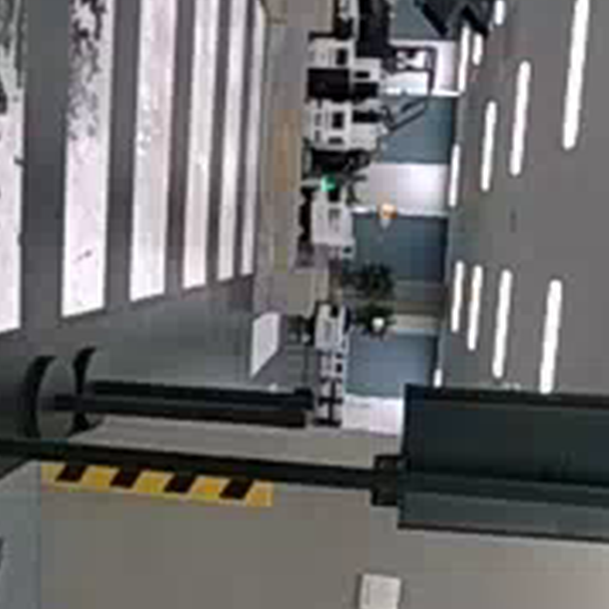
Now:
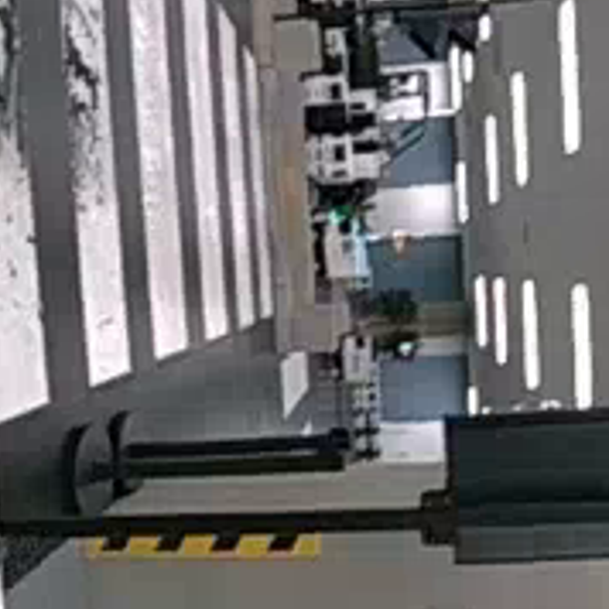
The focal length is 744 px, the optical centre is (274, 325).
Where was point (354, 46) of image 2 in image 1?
[366, 12]
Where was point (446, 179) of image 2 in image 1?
[441, 160]
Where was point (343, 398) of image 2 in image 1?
[311, 364]
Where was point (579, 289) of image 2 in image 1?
[555, 284]
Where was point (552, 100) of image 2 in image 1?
[555, 94]
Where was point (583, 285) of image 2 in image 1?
[559, 281]
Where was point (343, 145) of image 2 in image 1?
[343, 112]
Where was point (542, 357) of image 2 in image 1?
[510, 348]
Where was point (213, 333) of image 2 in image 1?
[191, 282]
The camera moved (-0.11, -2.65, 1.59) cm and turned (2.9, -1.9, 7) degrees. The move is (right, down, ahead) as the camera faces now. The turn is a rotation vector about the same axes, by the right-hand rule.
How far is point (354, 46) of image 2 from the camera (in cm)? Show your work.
In image 1: (366, 12)
Lens distortion: small
With the camera's turn undone = (366, 12) rotated by (-2.9, 1.9, -7) degrees = (353, 44)
Shift in y = 44 - 46 = -2 px, too small to triangulate
Depth ≈ 972.9 cm
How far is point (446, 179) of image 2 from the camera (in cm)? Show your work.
In image 1: (441, 160)
Lens distortion: small
With the camera's turn undone = (441, 160) rotated by (-2.9, 1.9, -7) degrees = (446, 177)
Shift in y = 177 - 179 = -2 px, too small to triangulate
Depth ≈ 1166.3 cm
